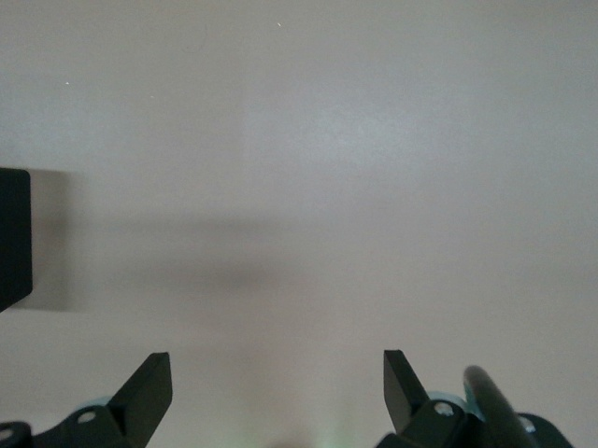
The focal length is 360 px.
Estimate the camera's range to the box located at (13, 238). Tell me briefly.
About 57.7 centimetres.
How far does the camera sit from the point at (92, 332)? Tell me briefly.
The camera is 65.8 centimetres from the point at (92, 332).
What distance separates the box located at (13, 238) from the point at (42, 231)? Tell me briefly.
5.3 centimetres or so.
Determine the distance from the point at (80, 172) to the point at (449, 21). Tell me briefly.
roughly 66.8 centimetres
I want to know how far the point at (562, 194) is from the point at (92, 332). Tell me briefly.
roughly 88.3 centimetres
Checking: how far is the point at (562, 194) from my camera right now? Tell me briefly.
Its depth is about 63.1 centimetres.
